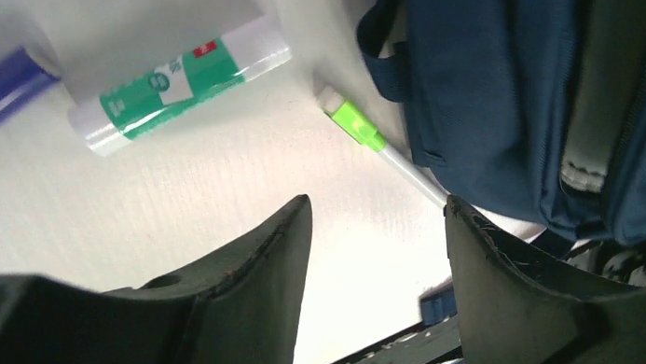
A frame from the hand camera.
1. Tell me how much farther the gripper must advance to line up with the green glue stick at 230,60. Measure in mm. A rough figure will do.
43 millimeters
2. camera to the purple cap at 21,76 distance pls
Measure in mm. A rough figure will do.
133 millimeters
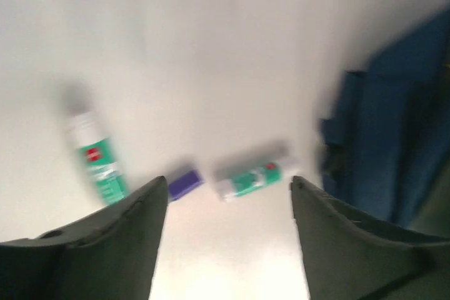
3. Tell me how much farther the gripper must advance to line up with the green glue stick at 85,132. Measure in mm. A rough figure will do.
48 millimeters
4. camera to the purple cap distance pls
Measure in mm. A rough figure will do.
225 millimeters
